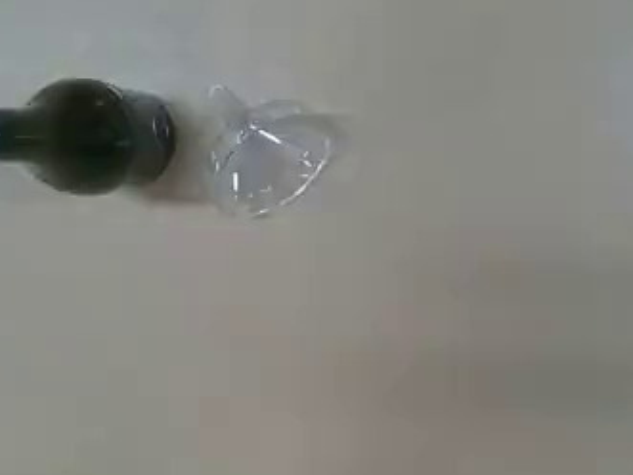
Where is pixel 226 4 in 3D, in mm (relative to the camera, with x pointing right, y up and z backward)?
(-77, 198, -649)

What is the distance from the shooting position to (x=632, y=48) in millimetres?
644

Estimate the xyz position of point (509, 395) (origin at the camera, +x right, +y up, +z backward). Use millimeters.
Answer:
(180, -148, -682)

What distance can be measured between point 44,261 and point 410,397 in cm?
35.8

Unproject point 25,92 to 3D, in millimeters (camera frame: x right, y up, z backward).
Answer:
(-256, 126, -662)

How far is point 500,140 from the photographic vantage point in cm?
65.6

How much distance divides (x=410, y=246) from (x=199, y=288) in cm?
19.4

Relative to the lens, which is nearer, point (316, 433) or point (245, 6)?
point (245, 6)

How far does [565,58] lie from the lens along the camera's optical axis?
2.121 ft

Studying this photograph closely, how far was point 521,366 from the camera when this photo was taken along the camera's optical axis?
67.9 cm

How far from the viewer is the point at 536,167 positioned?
658 mm

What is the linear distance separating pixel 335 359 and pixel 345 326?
0.032 meters

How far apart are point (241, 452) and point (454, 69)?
40.0 centimetres

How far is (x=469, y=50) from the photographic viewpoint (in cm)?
64.8

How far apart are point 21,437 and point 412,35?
517 mm

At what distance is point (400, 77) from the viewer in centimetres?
65.2

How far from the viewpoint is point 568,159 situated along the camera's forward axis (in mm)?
656

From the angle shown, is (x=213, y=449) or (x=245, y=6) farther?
(x=213, y=449)

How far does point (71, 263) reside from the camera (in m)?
0.678

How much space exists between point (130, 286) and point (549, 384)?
1.302ft
